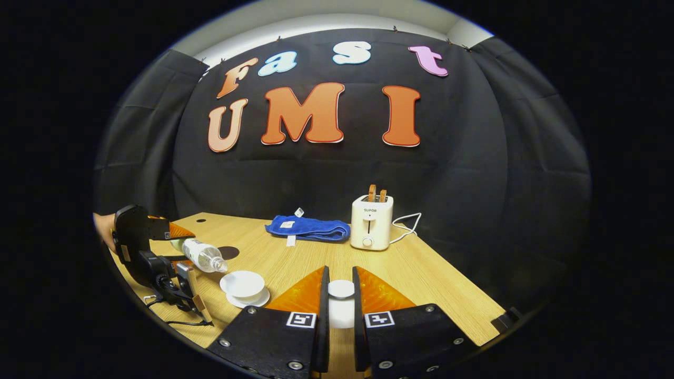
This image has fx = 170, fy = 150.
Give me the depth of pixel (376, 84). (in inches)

21.9 in

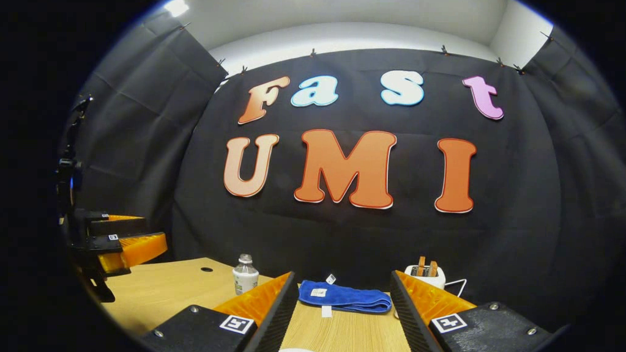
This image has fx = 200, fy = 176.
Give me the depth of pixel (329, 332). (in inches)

13.5 in

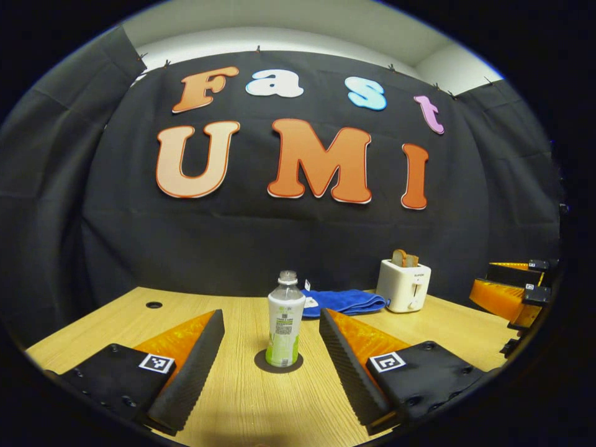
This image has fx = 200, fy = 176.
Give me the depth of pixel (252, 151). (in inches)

22.9 in

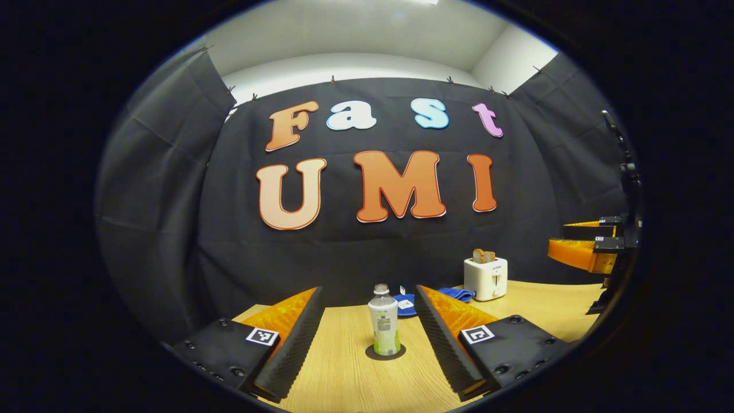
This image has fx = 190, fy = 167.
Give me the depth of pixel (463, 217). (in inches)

28.0 in

